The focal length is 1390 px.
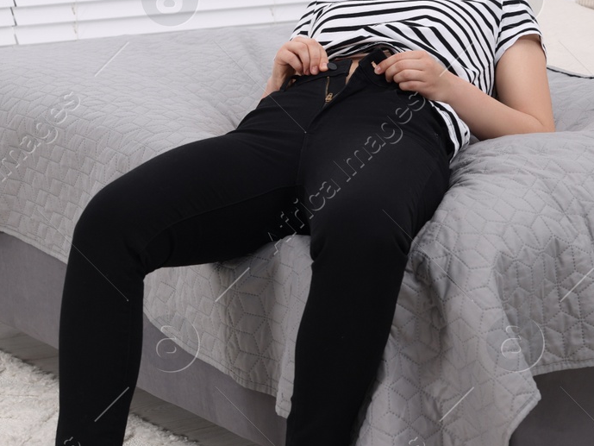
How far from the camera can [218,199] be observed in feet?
6.01

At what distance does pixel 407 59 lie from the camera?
1.95 m

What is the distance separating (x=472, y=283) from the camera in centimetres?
171

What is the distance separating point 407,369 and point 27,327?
1.02m

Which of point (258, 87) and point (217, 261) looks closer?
point (217, 261)

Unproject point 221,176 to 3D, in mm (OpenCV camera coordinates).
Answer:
(-100, -62, 1847)

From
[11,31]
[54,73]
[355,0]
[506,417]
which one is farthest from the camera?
[11,31]

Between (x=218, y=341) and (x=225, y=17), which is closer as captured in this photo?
(x=218, y=341)

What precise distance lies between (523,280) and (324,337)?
264 millimetres

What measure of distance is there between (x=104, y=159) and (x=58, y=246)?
0.20 meters

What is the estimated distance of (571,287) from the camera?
1793 mm

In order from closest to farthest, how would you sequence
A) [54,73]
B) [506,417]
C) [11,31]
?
[506,417]
[54,73]
[11,31]

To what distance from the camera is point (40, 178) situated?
238 cm

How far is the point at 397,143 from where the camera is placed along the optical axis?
73.3 inches

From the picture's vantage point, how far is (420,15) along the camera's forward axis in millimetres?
2121

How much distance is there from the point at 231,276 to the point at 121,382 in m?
0.24

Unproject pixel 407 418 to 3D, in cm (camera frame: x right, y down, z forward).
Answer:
(14, 24, 174)

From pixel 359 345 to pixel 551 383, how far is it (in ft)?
1.06

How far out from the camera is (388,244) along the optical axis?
168 centimetres

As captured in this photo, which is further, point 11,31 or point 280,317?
point 11,31

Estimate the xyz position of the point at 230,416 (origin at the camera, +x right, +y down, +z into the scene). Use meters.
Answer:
(-0.10, 0.28, 2.04)

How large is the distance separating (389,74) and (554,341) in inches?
17.7

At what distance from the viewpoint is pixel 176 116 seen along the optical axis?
227 cm
